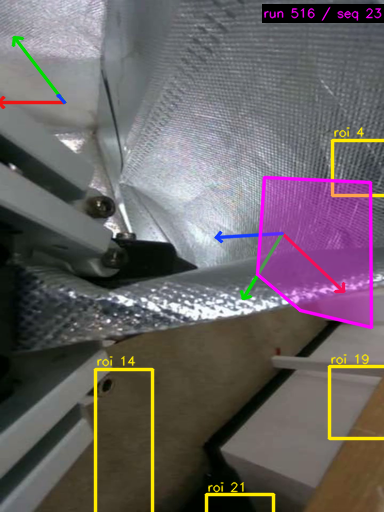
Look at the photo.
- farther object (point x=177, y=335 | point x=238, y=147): Point x=177, y=335
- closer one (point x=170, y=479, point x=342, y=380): Point x=170, y=479
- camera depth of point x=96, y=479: 75 centimetres
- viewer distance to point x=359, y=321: 146 centimetres
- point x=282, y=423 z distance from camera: 97 centimetres
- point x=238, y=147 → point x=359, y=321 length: 155 centimetres
